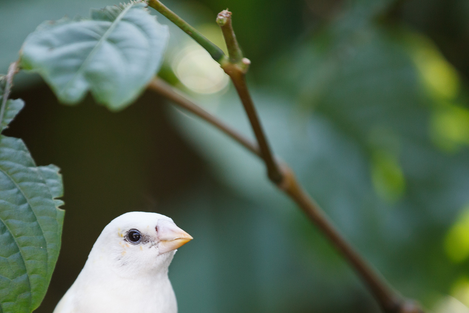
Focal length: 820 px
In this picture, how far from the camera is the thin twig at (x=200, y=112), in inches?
11.2 in
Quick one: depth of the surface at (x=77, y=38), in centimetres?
19.4 cm
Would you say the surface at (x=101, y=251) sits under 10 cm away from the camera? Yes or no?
no
